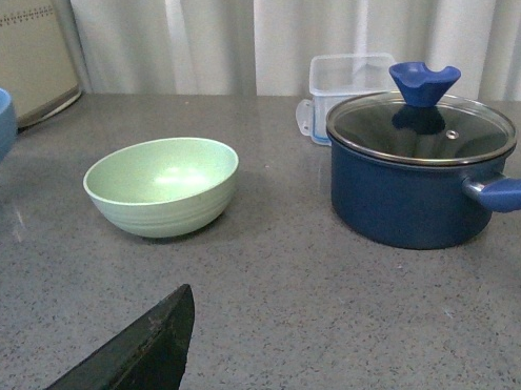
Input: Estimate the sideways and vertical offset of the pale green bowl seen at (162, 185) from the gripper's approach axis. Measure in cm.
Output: left 17.5 centimeters, down 13.1 centimeters
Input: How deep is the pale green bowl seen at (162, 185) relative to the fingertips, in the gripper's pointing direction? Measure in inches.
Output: approximately 12.0 inches
